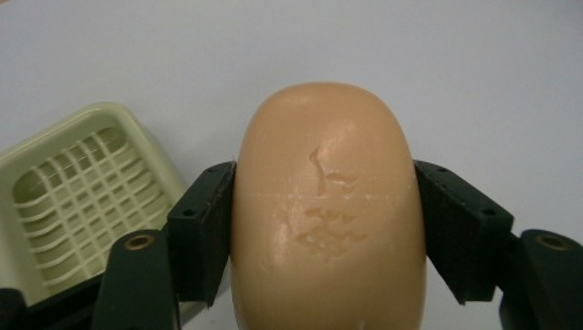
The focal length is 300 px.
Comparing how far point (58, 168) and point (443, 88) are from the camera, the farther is point (443, 88).
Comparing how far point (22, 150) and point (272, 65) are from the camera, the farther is point (272, 65).
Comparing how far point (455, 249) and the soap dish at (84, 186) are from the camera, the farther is the soap dish at (84, 186).
